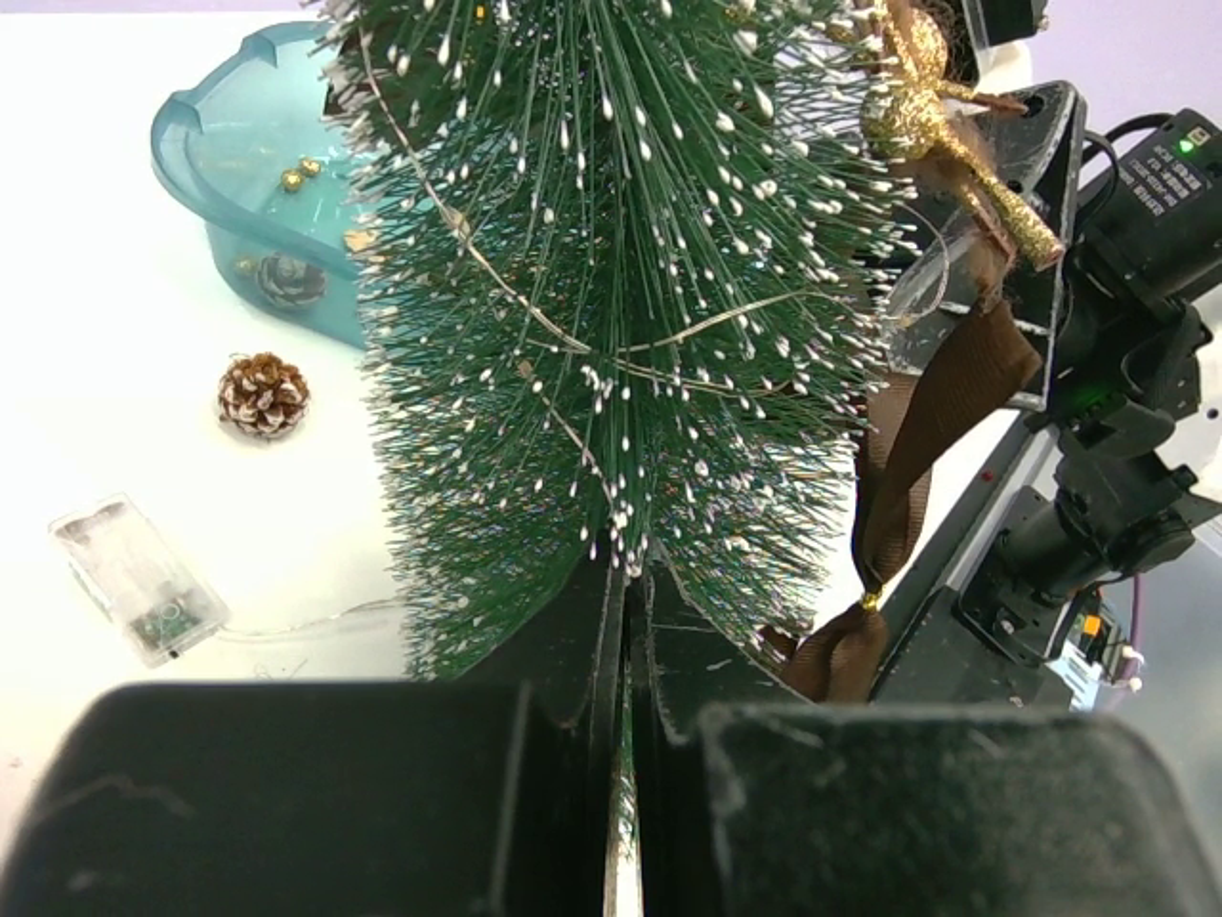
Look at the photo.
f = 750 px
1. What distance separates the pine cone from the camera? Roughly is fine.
Estimated at 38 cm.
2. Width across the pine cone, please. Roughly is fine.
It measures about 4 cm.
